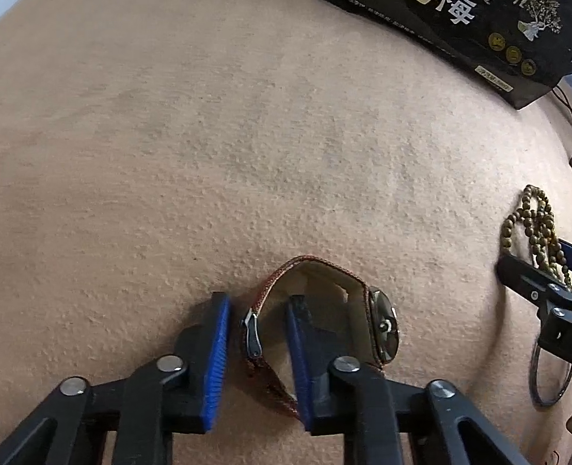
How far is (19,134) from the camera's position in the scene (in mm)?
112

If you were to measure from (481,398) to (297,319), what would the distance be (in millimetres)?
126

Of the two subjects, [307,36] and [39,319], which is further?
[307,36]

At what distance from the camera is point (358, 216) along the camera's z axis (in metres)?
0.145

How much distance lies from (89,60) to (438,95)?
0.231 metres

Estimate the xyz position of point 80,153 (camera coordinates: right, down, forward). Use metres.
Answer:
(-0.093, -0.036, 0.119)

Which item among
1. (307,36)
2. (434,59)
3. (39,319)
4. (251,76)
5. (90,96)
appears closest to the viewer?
(39,319)

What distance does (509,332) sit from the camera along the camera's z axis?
0.491 ft

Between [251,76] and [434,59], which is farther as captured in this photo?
[434,59]

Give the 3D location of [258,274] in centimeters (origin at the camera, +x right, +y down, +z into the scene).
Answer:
(-1.1, 1.7, 12.5)

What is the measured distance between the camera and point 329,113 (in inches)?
6.35

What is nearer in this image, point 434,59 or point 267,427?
point 267,427

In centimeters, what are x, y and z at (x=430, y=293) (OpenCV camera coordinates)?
(7.1, 3.0, 14.2)

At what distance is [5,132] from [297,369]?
0.175 m

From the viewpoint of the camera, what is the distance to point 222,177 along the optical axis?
0.134 metres

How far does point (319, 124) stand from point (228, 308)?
101 millimetres

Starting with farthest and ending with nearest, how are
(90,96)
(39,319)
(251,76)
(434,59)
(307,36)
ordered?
(434,59)
(307,36)
(251,76)
(90,96)
(39,319)

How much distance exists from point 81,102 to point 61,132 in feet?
0.066

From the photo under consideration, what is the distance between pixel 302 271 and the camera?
0.120m

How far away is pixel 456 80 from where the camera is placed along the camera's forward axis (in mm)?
214

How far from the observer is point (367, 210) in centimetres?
14.7

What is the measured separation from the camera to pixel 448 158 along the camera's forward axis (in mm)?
176

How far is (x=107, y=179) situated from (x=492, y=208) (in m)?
0.217
